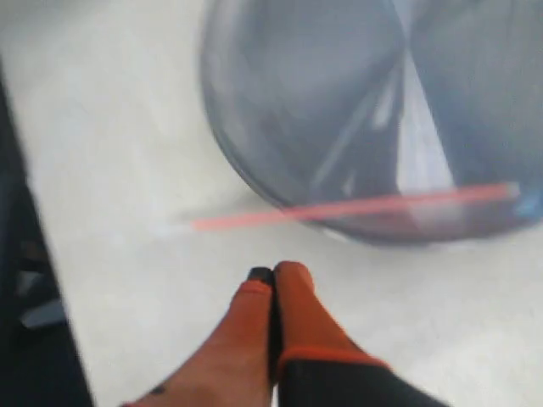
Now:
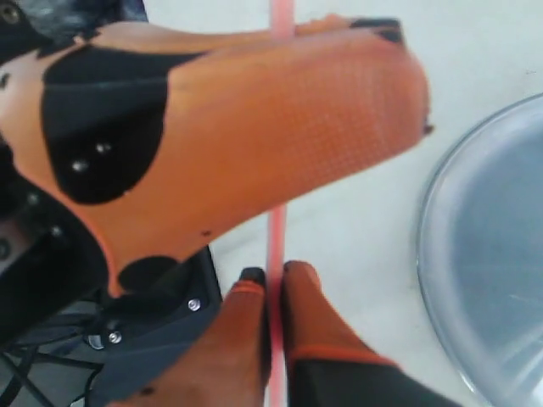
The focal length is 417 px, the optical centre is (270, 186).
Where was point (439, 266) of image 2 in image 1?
[226, 65]
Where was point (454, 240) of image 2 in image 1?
[241, 35]
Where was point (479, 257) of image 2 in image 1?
[266, 49]
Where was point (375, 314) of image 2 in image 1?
[170, 127]
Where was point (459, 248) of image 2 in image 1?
[246, 43]
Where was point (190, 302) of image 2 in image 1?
out of view
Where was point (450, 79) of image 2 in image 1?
out of view
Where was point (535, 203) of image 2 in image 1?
out of view
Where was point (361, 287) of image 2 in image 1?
[156, 104]
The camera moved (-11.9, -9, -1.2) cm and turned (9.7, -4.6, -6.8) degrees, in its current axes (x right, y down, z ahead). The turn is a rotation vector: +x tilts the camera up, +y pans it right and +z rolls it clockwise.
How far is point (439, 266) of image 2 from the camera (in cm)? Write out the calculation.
In image 1: (226, 65)
Lens distortion: small
Without the rotation = (226, 65) rotated by (-9.7, 4.6, 6.8) degrees = (271, 137)
Disparity in x = 271 − 439 = -168 px
Pixels from centre = 271 − 270 = 1 px
Depth = (focal length × move right − pixels from centre × move ahead) / disparity = (417 × (-11.9) − 1 × (-1.2)) / (-168) = (-4962.3 − (-1.2)) / (-168) = -4961.1 / (-168) = 29.5 cm
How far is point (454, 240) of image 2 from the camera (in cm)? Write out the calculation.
In image 1: (241, 35)
Lens distortion: small
Without the rotation = (241, 35) rotated by (-9.7, 4.6, 6.8) degrees = (288, 111)
Disparity in x = 288 − 454 = -166 px
Pixels from centre = 288 − 270 = 18 px
Depth = (focal length × move right − pixels from centre × move ahead) / disparity = (417 × (-11.9) − 18 × (-1.2)) / (-166) = (-4962.3 − (-21.6)) / (-166) = -4940.7 / (-166) = 29.8 cm
